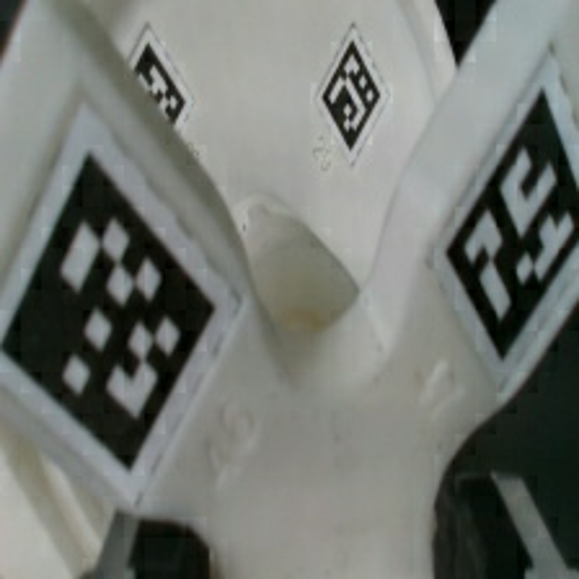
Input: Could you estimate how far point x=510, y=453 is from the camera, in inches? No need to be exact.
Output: 9 in
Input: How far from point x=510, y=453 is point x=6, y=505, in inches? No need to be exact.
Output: 10 in
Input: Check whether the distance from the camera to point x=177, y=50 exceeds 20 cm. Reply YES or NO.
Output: NO
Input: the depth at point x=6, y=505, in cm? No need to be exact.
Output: 16 cm
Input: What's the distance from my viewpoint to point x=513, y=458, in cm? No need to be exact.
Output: 23 cm
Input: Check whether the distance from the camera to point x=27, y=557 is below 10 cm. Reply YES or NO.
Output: NO
